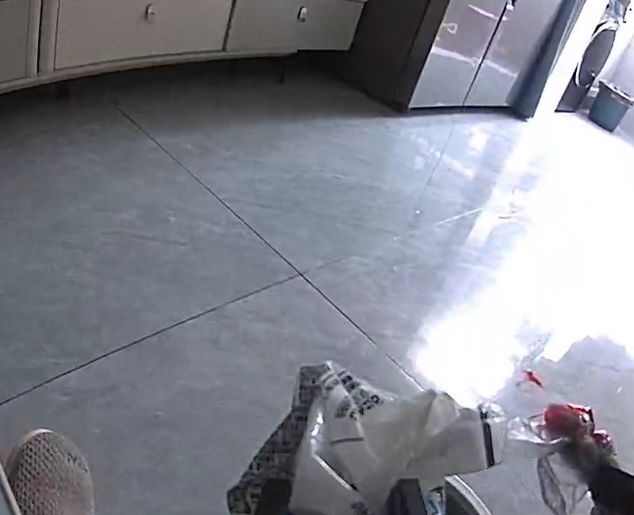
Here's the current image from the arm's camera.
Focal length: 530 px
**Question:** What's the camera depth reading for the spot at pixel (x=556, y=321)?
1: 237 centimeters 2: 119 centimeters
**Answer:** 2: 119 centimeters

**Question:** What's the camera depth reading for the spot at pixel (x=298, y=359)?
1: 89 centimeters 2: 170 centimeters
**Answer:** 1: 89 centimeters

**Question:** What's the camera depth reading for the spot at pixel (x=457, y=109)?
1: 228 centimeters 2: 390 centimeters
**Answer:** 1: 228 centimeters

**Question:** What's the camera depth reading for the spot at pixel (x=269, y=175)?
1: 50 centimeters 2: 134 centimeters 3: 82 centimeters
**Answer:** 2: 134 centimeters

